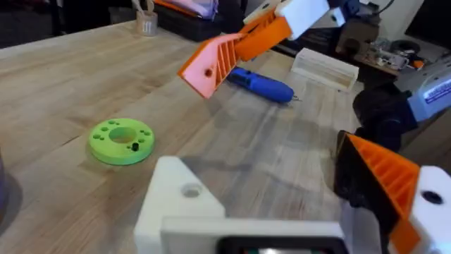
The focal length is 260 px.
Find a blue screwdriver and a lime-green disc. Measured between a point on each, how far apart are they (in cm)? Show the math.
Blue screwdriver: pixel (266, 87), depth ≈ 59.0 cm
Lime-green disc: pixel (121, 137), depth ≈ 39.4 cm
Difference across the image ≈ 27.8 cm
Depth difference = 59.0 - 39.4 = 19.6 cm
Total distance = √(difference across the image² + depth difference²) = √(27.8² + 19.6²) = 34.0 cm
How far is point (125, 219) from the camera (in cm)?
29.6
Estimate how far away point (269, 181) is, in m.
0.395
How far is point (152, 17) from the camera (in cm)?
74.5
